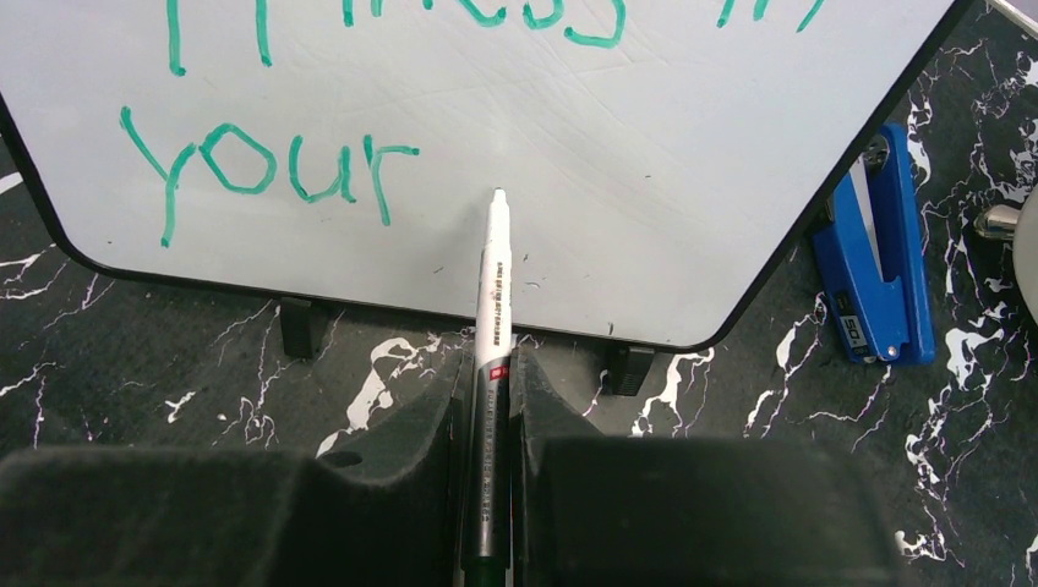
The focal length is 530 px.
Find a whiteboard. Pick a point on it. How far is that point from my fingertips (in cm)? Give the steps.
Where the fingertips would meet: pixel (491, 362), depth ≈ 14.9 cm
Whiteboard: pixel (661, 116), depth ≈ 18.4 cm
Ahead = object depth − fingertip depth = 18.4 − 14.9 = 3.5 cm
Right of the fingertips ≈ 5.7 cm
Down from the fingertips ≈ -8.1 cm
Distance = √(ahead² + right² + down²) = √(3.5² + 5.7² + (-8.1)²) = 10.5 cm
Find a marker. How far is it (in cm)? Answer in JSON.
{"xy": [487, 495], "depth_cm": 11.0}
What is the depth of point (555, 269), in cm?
23.2
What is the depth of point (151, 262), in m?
0.222
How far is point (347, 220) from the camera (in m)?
0.212
